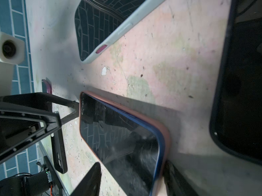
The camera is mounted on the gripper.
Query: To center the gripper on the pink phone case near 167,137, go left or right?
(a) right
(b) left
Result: (a) right
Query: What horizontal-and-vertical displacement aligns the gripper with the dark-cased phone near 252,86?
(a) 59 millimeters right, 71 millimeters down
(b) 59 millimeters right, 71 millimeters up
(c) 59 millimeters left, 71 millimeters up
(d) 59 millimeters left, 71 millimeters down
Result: (b) 59 millimeters right, 71 millimeters up
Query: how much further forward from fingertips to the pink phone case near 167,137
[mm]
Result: 6 millimeters
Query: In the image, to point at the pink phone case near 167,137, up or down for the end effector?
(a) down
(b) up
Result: (b) up
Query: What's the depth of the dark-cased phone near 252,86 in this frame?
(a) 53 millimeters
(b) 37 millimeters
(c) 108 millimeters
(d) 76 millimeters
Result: (a) 53 millimeters
